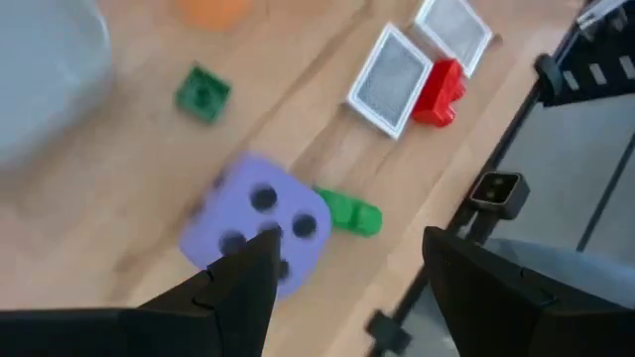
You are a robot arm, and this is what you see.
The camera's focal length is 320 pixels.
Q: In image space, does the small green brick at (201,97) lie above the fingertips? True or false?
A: true
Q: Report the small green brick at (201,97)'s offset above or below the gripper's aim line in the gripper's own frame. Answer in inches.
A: up: 1.3
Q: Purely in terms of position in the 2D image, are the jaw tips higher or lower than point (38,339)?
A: higher
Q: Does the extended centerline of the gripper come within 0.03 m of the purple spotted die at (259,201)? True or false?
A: false
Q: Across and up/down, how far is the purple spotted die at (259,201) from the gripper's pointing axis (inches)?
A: left: 1.8; down: 0.8
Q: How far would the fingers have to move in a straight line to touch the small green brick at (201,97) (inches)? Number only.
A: 7.0
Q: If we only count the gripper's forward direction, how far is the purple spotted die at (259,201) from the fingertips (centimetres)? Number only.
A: 8.0
